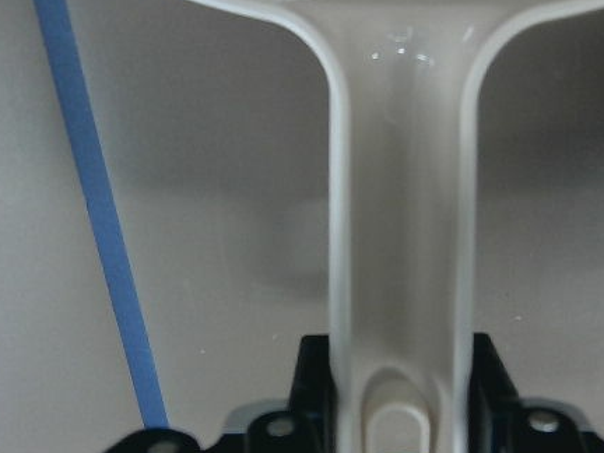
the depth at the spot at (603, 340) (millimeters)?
Roughly 232 millimeters.

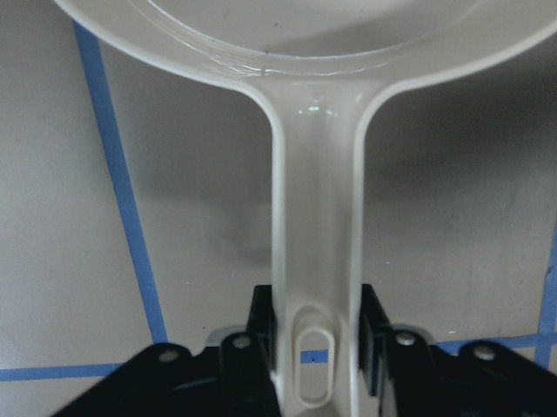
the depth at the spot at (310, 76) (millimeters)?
Roughly 171 millimeters.

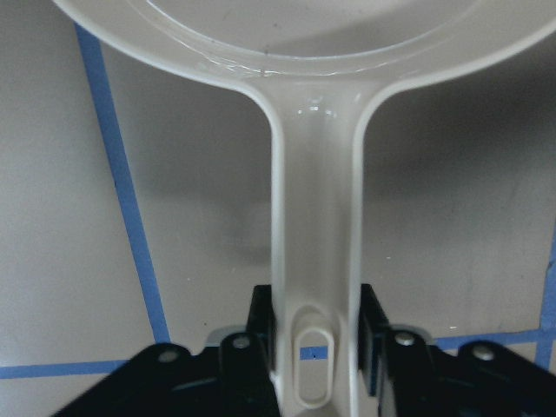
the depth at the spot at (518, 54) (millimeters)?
Roughly 192 millimeters.

